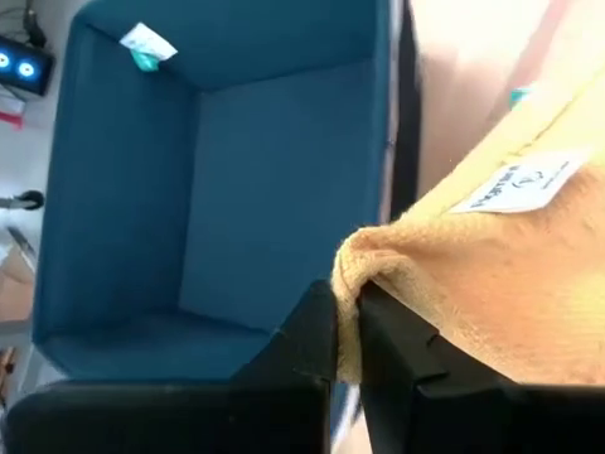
<question>What depth would a depth sensor at the camera report for the spot at pixel (x=358, y=112)? Use m. Roughly is fine. Leave out the unit.</question>
<answer>0.32</answer>
<question>Next, the distance between the spot at pixel (x=463, y=25) and the spot at pixel (x=309, y=199). Use m. Roughly is fine. Leave out the unit.</question>
<answer>0.17</answer>
<question>How far is the spot at pixel (x=440, y=356) from the spot at pixel (x=121, y=158)? Use m. Roughly is fine. Leave out the unit.</question>
<answer>0.34</answer>
<question>What depth would a depth sensor at the camera report for the spot at pixel (x=463, y=25)? Use m. Roughly is fine. Leave out the unit.</question>
<answer>0.29</answer>
<question>Would you say the spot at pixel (x=309, y=199) or the spot at pixel (x=6, y=157) is farther from the camera?</question>
<answer>spot at pixel (x=6, y=157)</answer>
<question>Tell me the distance between the spot at pixel (x=358, y=112) and the spot at pixel (x=6, y=157). Use m. Roughly is fine. Leave out the unit.</question>
<answer>2.66</answer>
<question>In this picture, how far from the camera is the spot at pixel (x=440, y=356)? Use m. Roughly is fine. Leave out the unit.</question>
<answer>0.07</answer>
<question>Looking at this photo, what's the depth of the spot at pixel (x=212, y=288)? Use m. Roughly is fine. Leave out the unit.</question>
<answer>0.38</answer>
